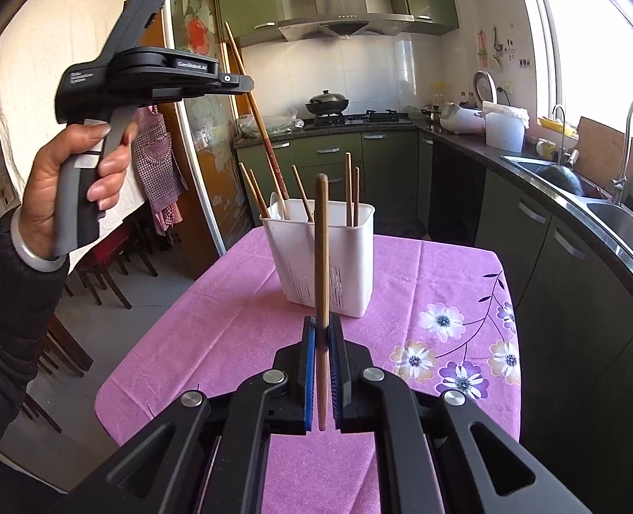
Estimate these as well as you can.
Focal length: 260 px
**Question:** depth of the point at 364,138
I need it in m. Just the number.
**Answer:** 1.61

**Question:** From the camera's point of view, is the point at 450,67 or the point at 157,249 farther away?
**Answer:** point at 157,249

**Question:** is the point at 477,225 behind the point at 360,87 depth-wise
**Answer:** No

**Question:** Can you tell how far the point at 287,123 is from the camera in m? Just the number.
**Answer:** 1.69

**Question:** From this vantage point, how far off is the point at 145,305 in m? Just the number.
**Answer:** 1.58

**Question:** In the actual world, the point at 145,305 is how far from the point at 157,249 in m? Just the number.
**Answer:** 0.82

